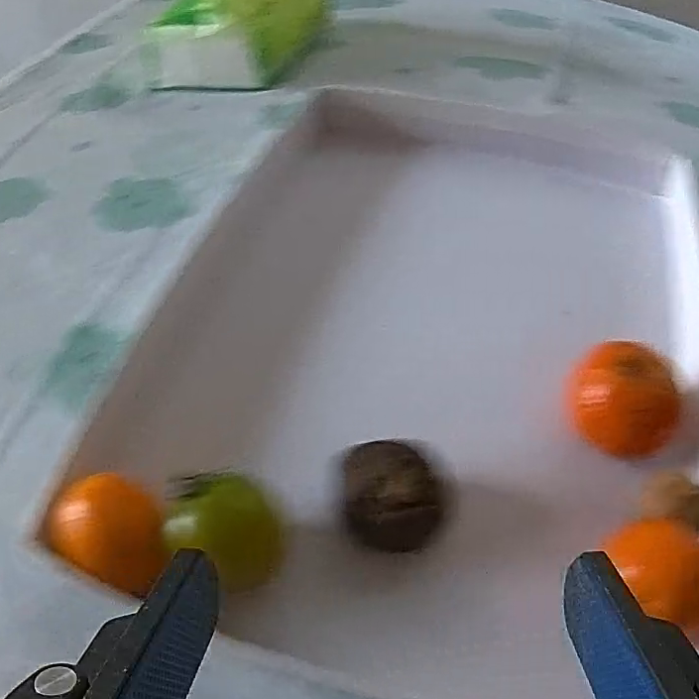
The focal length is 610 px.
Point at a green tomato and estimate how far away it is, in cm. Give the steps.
Pixel: (223, 516)
Edge pixels: (172, 490), (279, 561)
Apparent span = sqrt((279 - 172)**2 + (561 - 490)**2) = 128 px
True span ~ 3.7 cm
Distance = focal length * true span / apparent span = 610 * 3.7 / 128 = 17.6 cm
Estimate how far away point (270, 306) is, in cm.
25.0
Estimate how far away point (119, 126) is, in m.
0.352
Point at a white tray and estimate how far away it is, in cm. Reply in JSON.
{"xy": [415, 270], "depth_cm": 26.3}
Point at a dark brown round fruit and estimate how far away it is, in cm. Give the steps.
Pixel: (394, 494)
Edge pixels: (395, 440), (395, 551)
Apparent span = 551 - 440 = 111 px
True span ~ 3.3 cm
Distance = focal length * true span / apparent span = 610 * 3.3 / 111 = 18.1 cm
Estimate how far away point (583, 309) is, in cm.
25.2
